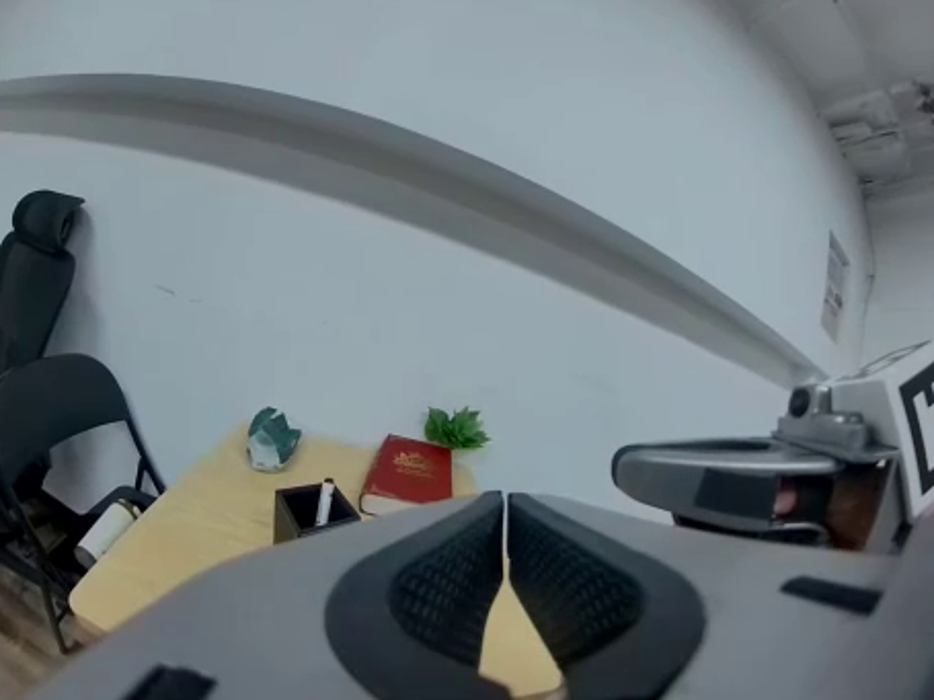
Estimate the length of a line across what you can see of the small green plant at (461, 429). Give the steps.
Real size ≈ 15.7 cm
Opposite edges: (425, 429), (483, 429)
Size in the image = 483 - 425 = 58 px
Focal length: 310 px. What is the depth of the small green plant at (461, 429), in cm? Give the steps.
Distance = focal length · real size / size in the image = 310 · 15.7 / 58 = 83.9 cm
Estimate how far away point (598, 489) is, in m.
1.03
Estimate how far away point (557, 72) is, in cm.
65.1
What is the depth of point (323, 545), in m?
0.07
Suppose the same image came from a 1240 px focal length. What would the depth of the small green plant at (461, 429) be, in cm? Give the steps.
Distance = focal length · real size / size in the image = 1240 · 15.7 / 58 = 335.7 cm
